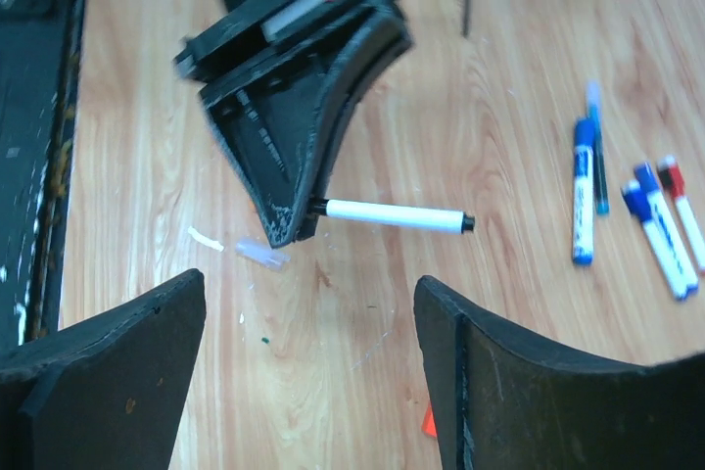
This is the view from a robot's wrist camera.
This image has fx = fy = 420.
Input: What distance lies between the blue pen cap at 634,196 and the tips of the gripper? No need to be exact. Answer in a sentence.
Output: The blue pen cap at 634,196 lies roughly 37 cm from the fingertips.
